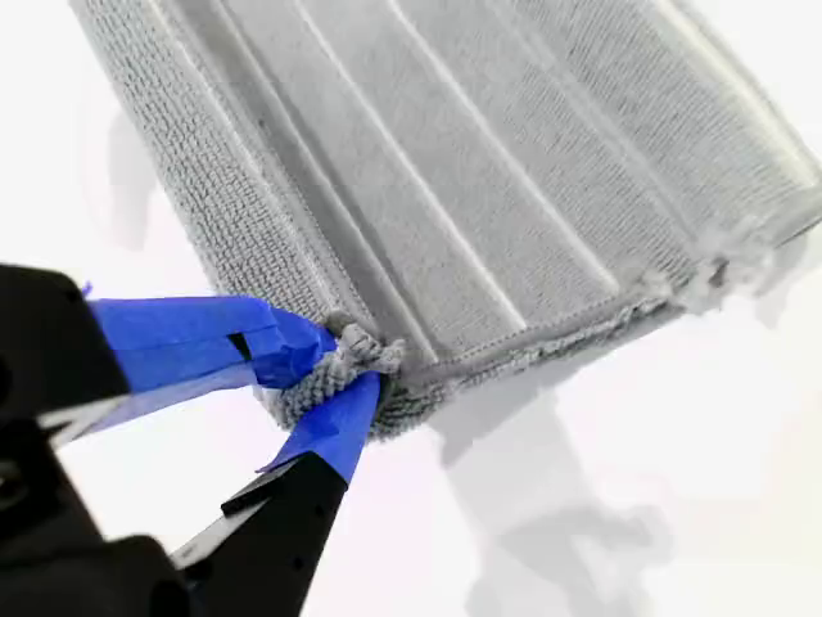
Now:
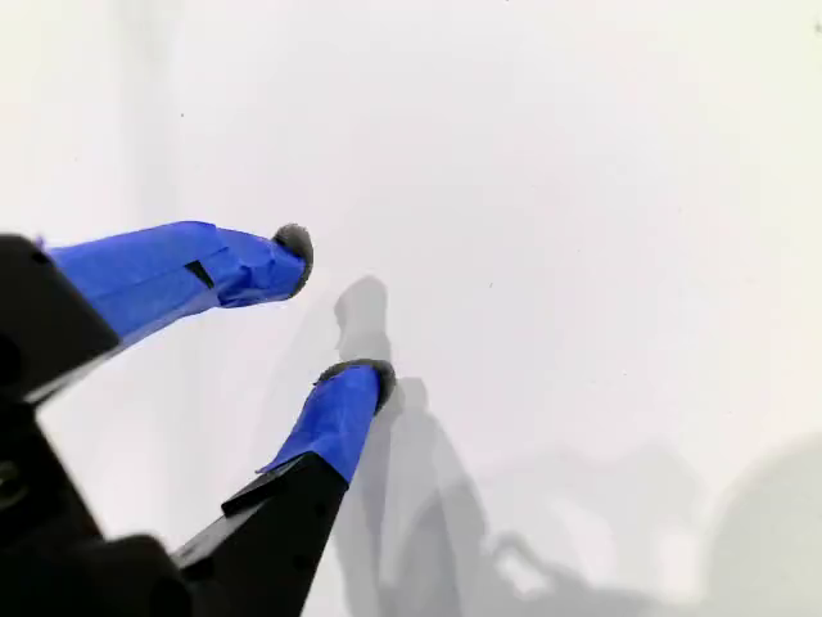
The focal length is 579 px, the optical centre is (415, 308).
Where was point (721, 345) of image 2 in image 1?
out of view
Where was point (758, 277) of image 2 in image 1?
out of view
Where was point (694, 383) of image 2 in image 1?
out of view
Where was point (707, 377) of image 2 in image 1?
out of view
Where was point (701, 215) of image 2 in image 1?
out of view
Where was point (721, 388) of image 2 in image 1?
out of view
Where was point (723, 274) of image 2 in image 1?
out of view
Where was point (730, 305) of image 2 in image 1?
out of view
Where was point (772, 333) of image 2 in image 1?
out of view
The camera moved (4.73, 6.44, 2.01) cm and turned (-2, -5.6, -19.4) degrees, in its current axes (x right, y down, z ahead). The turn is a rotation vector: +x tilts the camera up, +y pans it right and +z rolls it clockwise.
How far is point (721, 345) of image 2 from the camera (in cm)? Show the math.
Match in image 1: out of view, so can't triangulate
Depth by eye ~ 10.8 cm
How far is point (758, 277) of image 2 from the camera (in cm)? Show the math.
Match in image 1: out of view, so can't triangulate
Depth by eye ~ 10.5 cm
